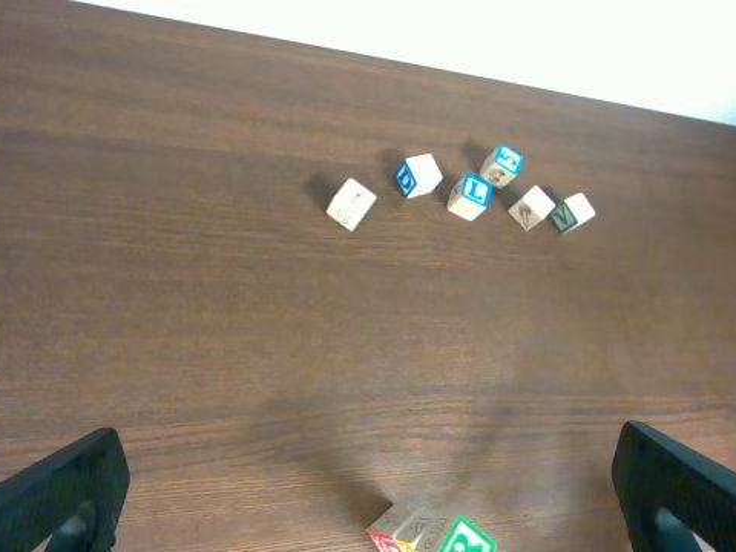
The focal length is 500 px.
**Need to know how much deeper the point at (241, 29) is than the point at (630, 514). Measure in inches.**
16.7 inches

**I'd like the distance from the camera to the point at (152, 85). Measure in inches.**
18.1 inches

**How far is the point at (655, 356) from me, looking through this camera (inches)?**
21.2 inches

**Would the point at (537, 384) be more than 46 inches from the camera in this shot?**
No

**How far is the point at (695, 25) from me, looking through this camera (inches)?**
21.7 inches

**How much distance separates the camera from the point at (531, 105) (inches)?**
24.3 inches

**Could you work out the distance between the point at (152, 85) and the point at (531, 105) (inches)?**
17.1 inches

